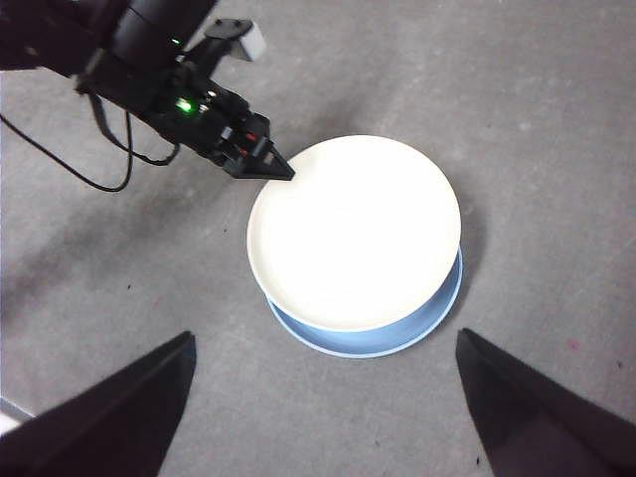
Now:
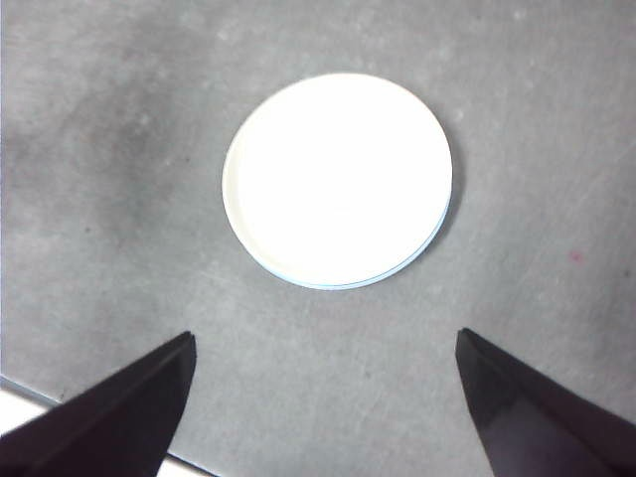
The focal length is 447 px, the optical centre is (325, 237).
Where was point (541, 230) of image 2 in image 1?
[541, 318]
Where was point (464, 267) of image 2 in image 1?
hidden
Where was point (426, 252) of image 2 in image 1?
[436, 331]
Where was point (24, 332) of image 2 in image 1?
[60, 378]
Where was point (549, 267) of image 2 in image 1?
[548, 353]
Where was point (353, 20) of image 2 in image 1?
[379, 121]
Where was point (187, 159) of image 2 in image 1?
[225, 230]
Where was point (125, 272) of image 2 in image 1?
[160, 328]
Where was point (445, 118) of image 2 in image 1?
hidden
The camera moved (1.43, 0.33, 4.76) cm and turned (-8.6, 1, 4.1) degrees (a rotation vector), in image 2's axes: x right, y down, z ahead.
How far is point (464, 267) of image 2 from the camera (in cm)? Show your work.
Match in image 1: hidden, so can't triangulate
Depth by eye ≈ 37.7 cm
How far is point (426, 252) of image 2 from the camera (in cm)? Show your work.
Match in image 1: (436, 331)
Lens distortion: small
Without the rotation = (436, 331) rotated by (8.6, -1, -4.1) degrees = (430, 255)
Disparity in x = 430 - 426 = 4 px, too small to triangulate
Depth by eye ≈ 38.8 cm
